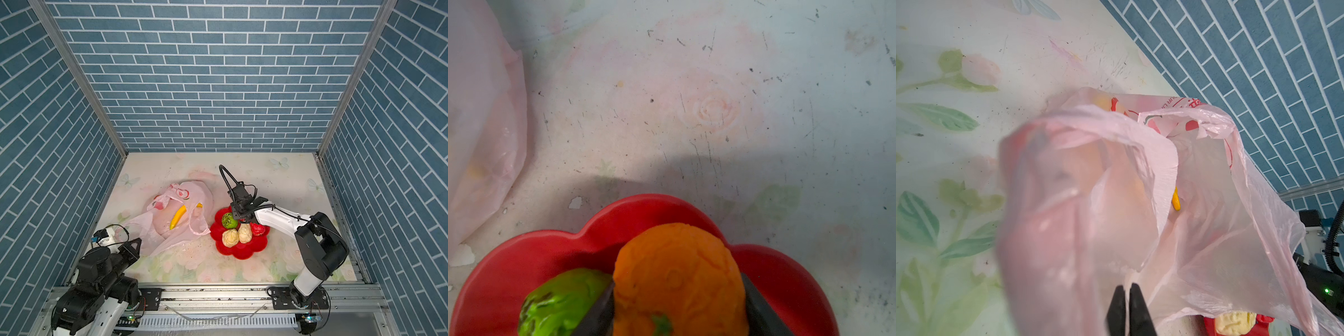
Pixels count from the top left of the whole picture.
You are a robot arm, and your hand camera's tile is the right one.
[request] nearer the camera? the point at (928, 175) or the point at (941, 18)
[reply] Going with the point at (928, 175).
[request] Which is at a greater distance from the camera, the point at (1055, 67) or the point at (1292, 87)?
[reply] The more distant is the point at (1292, 87).
[request] How far away does the point at (1192, 13) sit from the point where this was shot? A rough figure will do.
[reply] Looks like 0.52 m.
[request] From where this photo was taken, how far away is the point at (1235, 49)? A rough figure will do.
[reply] About 0.54 m.
[request] Measure the straight-line distance from the point at (1192, 13) to the point at (941, 18). A rough figure will do.
[reply] roughly 0.53 m
[request] Depth reading at the point at (986, 48)? A rough figure will do.
[reply] Roughly 0.28 m from the viewpoint.
[request] What's the straight distance from the point at (1235, 49) over to the point at (928, 175)? A rough figure will do.
[reply] It's about 0.70 m.
